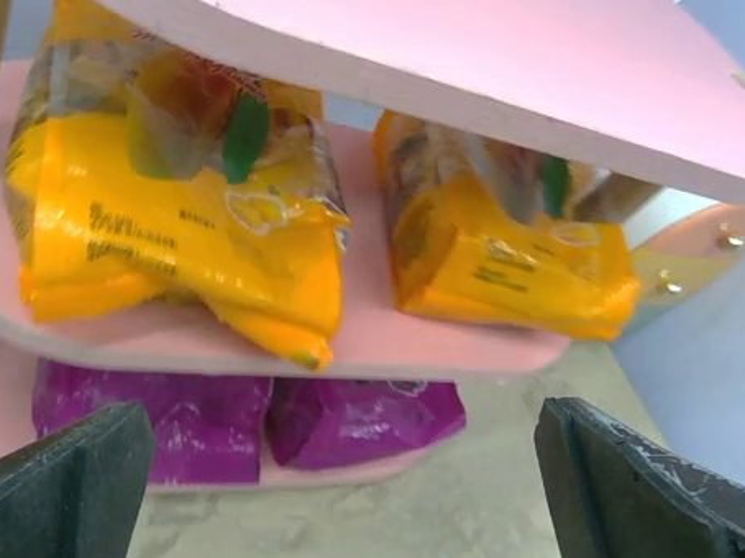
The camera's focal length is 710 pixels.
Q: To back away from the purple bag at x=205, y=411, should the gripper move toward the right or left side of the image?
A: right
Q: To push the packet at x=509, y=251 toward the gripper, which side of it should your hand go on, left or right, as seen from the camera?
A: right
Q: With the gripper at the image centre, which of its sides is more likely to bump the purple bag at x=205, y=411, left or right?
A: left
